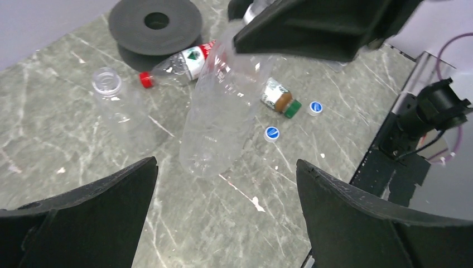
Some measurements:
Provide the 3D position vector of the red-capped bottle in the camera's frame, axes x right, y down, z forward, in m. (-0.122, -0.139, 0.510)
